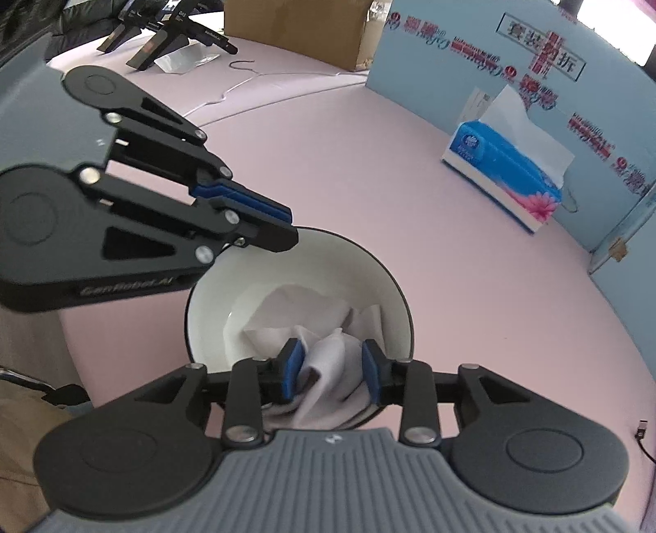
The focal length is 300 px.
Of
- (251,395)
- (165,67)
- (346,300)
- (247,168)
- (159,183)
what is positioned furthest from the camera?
(165,67)

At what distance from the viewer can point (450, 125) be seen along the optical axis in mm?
417

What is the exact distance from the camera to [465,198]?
327mm

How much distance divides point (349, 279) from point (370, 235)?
10.7cm

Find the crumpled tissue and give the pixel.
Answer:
[328,352]

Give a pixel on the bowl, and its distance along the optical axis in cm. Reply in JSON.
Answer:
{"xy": [213, 295], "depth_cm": 14.4}

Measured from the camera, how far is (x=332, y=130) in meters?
0.351

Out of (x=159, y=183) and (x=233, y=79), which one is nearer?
(x=159, y=183)

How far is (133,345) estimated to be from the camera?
167 mm

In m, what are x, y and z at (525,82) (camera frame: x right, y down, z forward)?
(0.270, -0.262, 0.296)

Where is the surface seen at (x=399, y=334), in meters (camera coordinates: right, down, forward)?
(0.035, 0.031, 0.148)

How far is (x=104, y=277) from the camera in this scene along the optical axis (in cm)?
6.7

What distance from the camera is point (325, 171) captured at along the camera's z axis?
0.979ft

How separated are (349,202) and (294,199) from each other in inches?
2.01

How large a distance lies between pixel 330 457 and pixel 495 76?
0.476m

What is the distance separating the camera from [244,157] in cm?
28.9

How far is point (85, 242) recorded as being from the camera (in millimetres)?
66

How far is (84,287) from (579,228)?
20.96 inches

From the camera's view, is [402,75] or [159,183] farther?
[402,75]
